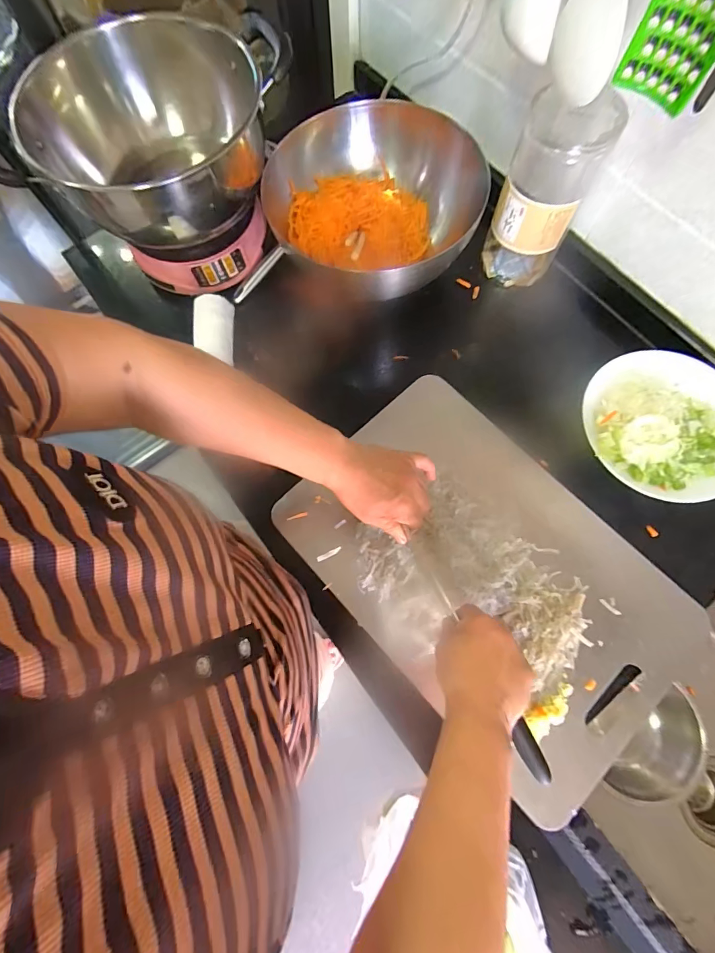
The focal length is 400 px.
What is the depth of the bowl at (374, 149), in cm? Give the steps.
Edge pixels: (260, 194), (489, 194)
Physical size ≈ 30.1 cm
Size in pixels = 489 - 260 = 229 px
Distance = focal length · physical size / size in pixels = 400 · 30.1 / 229 = 52.6 cm
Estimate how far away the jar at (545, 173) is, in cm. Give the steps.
Edge pixels: (608, 85), (499, 284)
Physical size ≈ 27.8 cm
Size in pixels = √((608 - 499)² + (284 - 85)²) = 227 px
Distance = focal length · physical size / size in pixels = 400 · 27.8 / 227 = 49.0 cm
